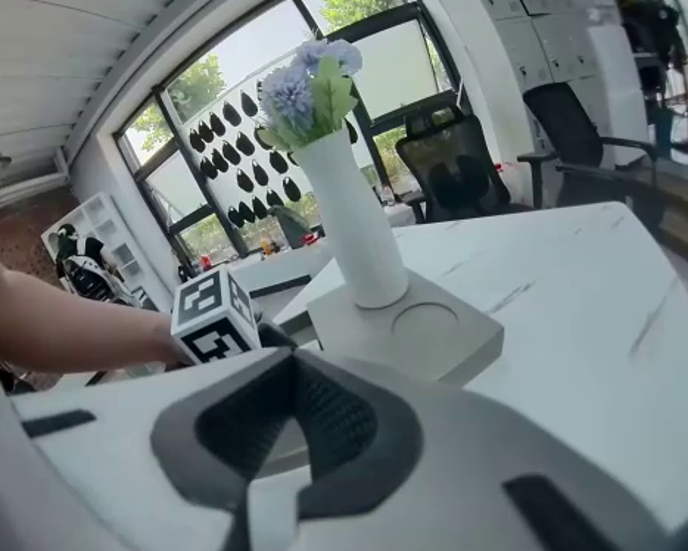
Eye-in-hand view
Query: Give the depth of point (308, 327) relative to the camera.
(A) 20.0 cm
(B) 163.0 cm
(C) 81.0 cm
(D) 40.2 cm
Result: D
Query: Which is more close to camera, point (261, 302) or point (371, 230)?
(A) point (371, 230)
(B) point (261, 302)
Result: A
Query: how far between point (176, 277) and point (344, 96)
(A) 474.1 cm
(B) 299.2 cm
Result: B
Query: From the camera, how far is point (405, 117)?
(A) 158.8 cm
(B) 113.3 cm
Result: B
